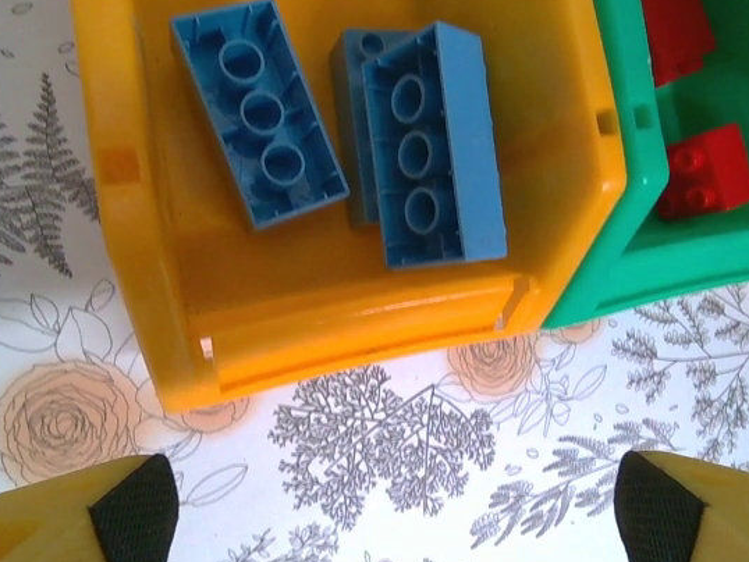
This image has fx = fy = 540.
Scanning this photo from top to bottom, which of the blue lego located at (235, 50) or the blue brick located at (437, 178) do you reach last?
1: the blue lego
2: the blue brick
2: the blue brick
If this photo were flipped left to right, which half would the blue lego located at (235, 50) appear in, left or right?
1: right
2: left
1: right
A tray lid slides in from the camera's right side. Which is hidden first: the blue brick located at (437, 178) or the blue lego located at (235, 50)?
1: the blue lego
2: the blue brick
2: the blue brick
